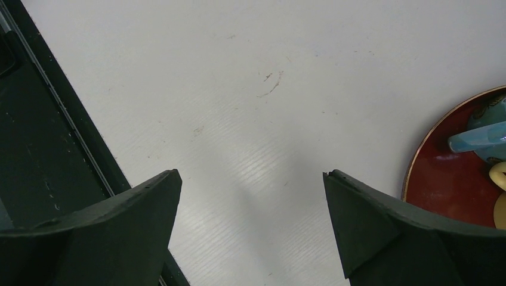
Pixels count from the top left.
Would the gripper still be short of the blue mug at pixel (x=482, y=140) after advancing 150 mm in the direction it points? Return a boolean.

False

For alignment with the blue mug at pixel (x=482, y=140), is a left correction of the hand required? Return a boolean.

False

